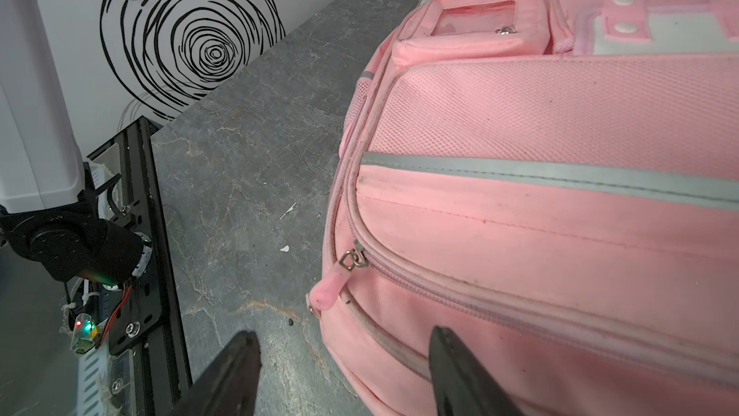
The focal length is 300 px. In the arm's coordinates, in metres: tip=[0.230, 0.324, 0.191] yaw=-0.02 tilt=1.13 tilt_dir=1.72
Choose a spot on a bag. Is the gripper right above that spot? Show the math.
Bag: at (555, 204)
Where the gripper would land: (383, 363)
Error right in the image ≈ 0.086 m
Error up in the image ≈ 0.049 m
Image right, in the arm's axes = (cos(yaw), sin(yaw)) = (cos(-0.02), sin(-0.02)) = (1.000, -0.020)
Image up, in the arm's axes = (-sin(yaw), cos(yaw)) = (0.020, 1.000)
Move = error right · image right + error up · image up = 0.086 · (1.000, -0.020) + 0.049 · (0.020, 1.000) = (0.087, 0.047) m
New position = tip + move = (0.230, 0.324) + (0.087, 0.047) = (0.317, 0.371) m
Distance to move = √(0.087² + 0.047²) = 0.099 m
Lined up (within 0.02 m)? 0.099 ≥ 0.02, so no
